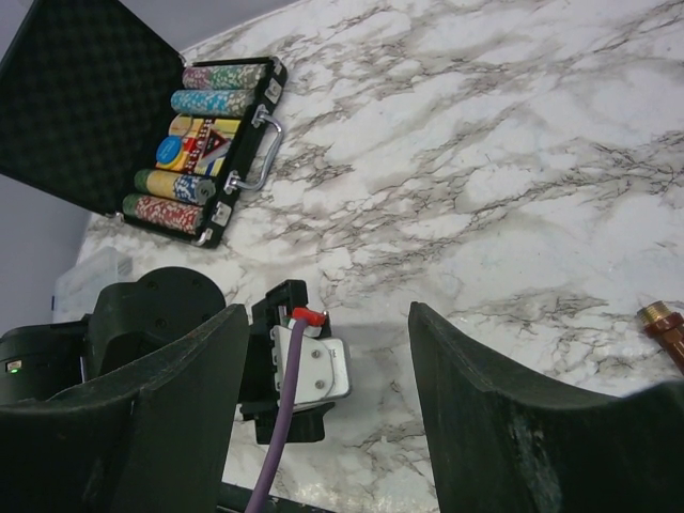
[request] How far is point (x=610, y=276) from me, looking through this camera? In inches, please.
[reply] 14.1
[request] How far from the camera would you say point (x=164, y=125) is? In inches, please.
[reply] 27.1
[request] If you stretched a string from point (x=559, y=223) straight to point (x=22, y=304), how long would it be? In inches, please.
[reply] 33.4
[request] Tell me how far into the scene point (x=41, y=162) sits, measured from the camera. In inches, please.
[reply] 22.8
[request] Work out how far point (x=559, y=223) is from the camera's viewpoint. In inches, please.
[reply] 15.4
[request] the depth at point (x=592, y=181)? In inches, please.
[reply] 15.3
